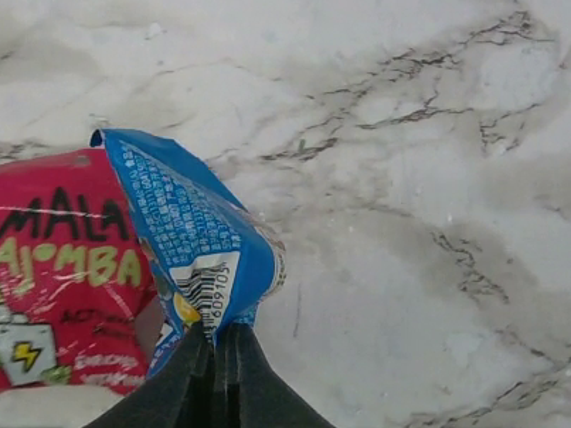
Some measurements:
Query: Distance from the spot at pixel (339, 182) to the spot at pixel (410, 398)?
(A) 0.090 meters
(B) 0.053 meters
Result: A
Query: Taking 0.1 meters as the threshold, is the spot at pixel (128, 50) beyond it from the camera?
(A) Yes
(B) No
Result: A
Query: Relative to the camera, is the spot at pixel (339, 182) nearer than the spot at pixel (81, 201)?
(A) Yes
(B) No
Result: B
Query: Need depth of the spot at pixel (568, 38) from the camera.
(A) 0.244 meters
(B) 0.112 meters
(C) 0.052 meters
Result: A
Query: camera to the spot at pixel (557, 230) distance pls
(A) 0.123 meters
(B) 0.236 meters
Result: B
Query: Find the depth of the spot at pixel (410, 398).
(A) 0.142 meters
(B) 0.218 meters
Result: B
